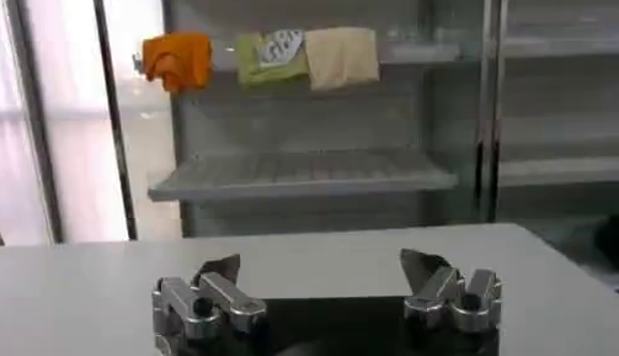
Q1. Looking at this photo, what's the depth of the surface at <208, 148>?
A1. The camera is 152.9 cm from the surface at <208, 148>.

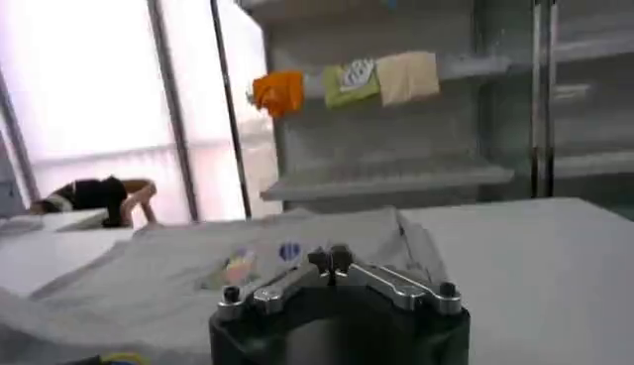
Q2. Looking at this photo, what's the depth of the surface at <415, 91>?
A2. The camera is 107.7 cm from the surface at <415, 91>.

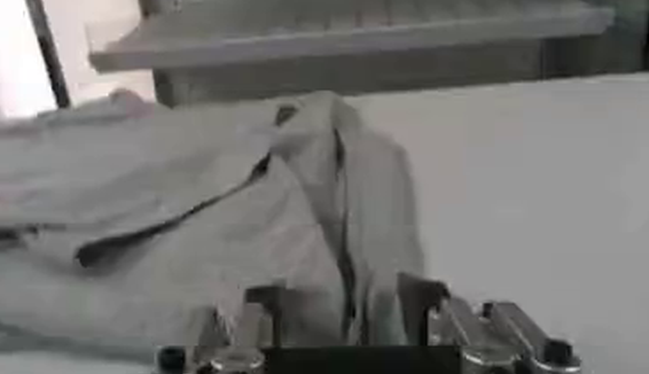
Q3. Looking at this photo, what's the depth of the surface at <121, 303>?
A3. The camera is 24.5 cm from the surface at <121, 303>.

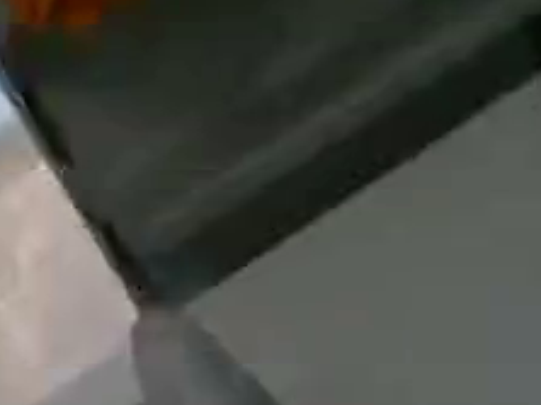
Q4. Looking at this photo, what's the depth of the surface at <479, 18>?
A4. The camera is 125.0 cm from the surface at <479, 18>.

